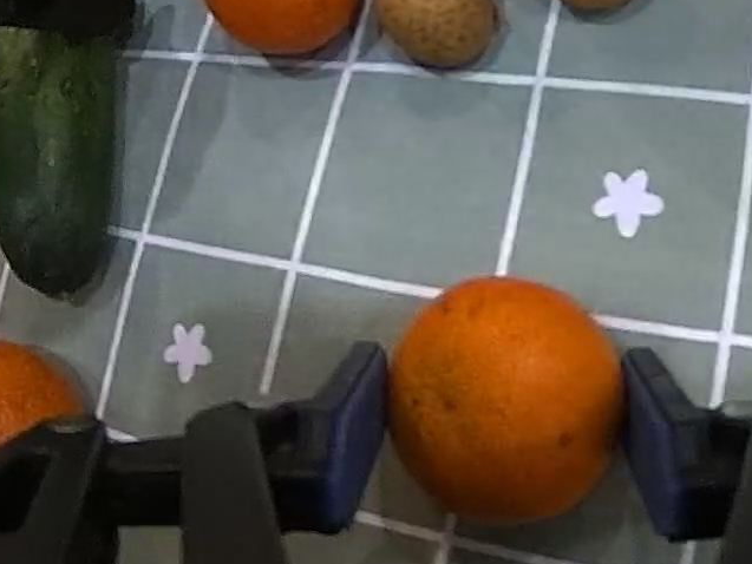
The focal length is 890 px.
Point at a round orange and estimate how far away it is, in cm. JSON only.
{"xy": [504, 398], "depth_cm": 13.9}
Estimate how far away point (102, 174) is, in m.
0.198
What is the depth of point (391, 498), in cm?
17.2
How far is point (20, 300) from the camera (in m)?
0.216
